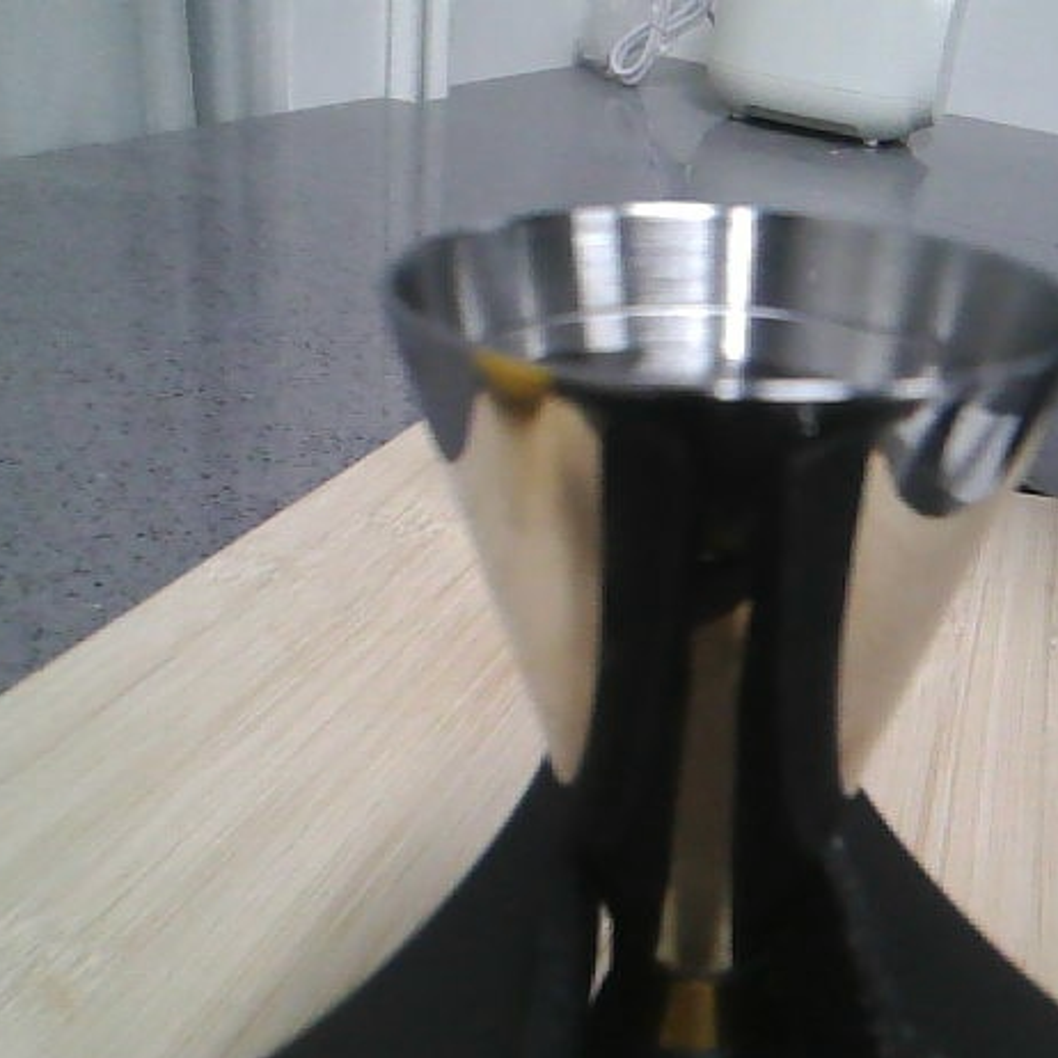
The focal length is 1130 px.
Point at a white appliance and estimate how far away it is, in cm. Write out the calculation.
Pixel: (841, 67)
Opposite edges: (708, 72), (946, 72)
Size in pixels = 946 - 708 = 238 px
Real size ≈ 20.4 cm
Distance = focal length · real size / size in pixels = 1130 · 20.4 / 238 = 96.9 cm
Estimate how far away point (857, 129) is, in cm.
96.1
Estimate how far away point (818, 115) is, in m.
0.959
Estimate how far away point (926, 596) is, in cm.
7.3
